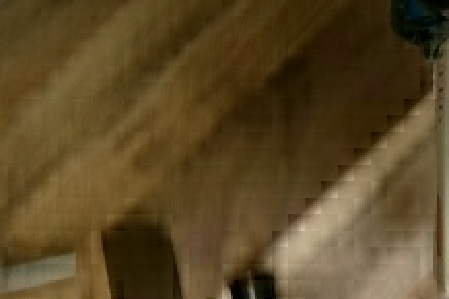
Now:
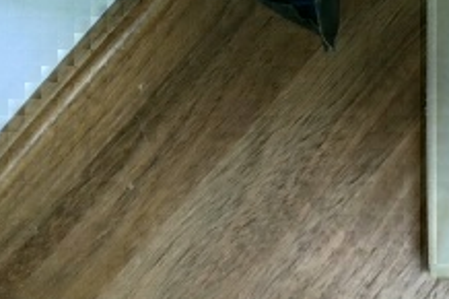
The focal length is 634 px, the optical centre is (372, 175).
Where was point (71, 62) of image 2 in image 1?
out of view
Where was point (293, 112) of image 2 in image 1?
out of view
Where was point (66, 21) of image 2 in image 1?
out of view
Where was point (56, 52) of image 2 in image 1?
out of view
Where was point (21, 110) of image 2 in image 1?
out of view
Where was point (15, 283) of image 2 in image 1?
out of view
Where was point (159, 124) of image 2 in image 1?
out of view
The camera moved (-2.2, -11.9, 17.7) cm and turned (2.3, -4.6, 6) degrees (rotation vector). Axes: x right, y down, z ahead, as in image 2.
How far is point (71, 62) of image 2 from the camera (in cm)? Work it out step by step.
Match in image 1: out of view, so can't triangulate
Depth ≈ 22.1 cm
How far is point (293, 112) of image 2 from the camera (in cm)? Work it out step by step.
Match in image 1: out of view, so can't triangulate
Depth ≈ 21.2 cm
